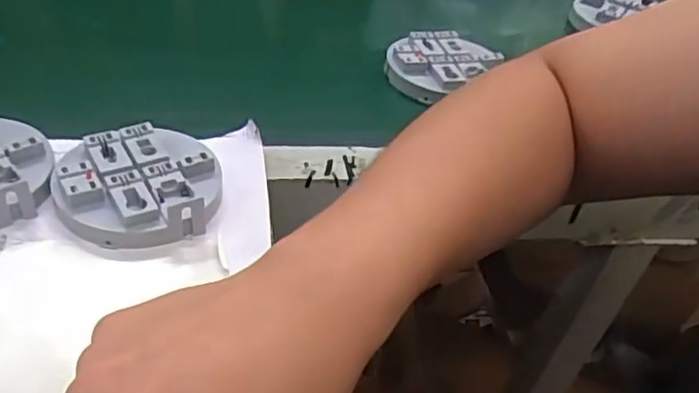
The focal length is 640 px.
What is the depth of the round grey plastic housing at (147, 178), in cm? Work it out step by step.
Endpoints: (50, 186), (222, 186)
True size ≈ 10.6 cm
Size in pixels = 222 − 50 = 172 px
Distance = focal length × true size / size in pixels = 640 × 10.6 / 172 = 39.4 cm
